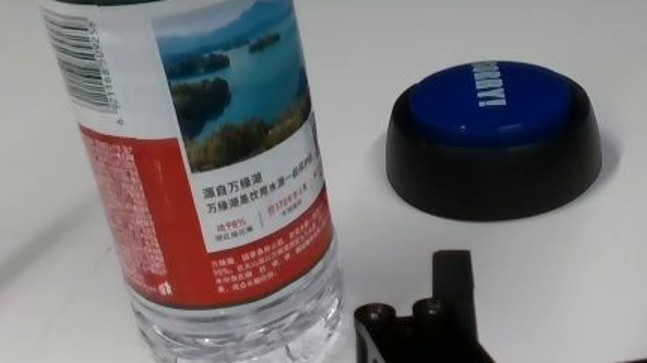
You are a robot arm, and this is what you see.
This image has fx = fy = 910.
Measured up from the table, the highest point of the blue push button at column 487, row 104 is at 39 mm.
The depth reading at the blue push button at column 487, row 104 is 346 mm.
